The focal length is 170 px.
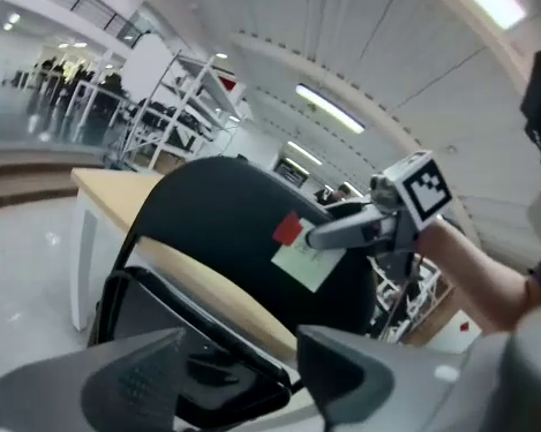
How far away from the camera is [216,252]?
0.822 feet

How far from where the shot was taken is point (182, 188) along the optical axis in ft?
0.790

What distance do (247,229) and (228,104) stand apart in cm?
353.6

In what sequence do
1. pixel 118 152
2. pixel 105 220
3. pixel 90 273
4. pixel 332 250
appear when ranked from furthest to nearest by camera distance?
pixel 118 152 > pixel 90 273 > pixel 105 220 > pixel 332 250

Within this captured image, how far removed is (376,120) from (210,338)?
3.219 metres

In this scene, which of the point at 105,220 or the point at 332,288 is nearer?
the point at 332,288

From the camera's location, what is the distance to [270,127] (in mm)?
5096

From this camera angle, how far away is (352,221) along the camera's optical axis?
0.213m

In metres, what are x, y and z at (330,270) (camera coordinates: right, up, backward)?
(0.088, -0.076, -0.241)

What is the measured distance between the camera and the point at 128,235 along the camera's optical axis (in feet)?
0.794

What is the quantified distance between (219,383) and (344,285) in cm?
28.6

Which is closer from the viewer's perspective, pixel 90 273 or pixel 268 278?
pixel 268 278

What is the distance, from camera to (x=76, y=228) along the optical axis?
0.987 feet

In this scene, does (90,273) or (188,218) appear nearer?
(188,218)

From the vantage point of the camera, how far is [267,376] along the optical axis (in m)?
0.214

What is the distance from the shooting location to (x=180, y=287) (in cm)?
27.3

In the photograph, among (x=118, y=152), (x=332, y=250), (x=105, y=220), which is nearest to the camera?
(x=332, y=250)

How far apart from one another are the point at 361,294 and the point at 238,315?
20.7 centimetres

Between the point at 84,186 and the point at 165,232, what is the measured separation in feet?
0.885

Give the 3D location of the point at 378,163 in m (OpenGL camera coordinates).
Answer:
(2.498, 1.257, -3.808)

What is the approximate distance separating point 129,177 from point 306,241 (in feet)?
1.735

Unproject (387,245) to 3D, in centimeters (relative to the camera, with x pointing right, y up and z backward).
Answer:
(15.2, -3.4, -20.9)

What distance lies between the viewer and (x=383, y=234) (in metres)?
0.202
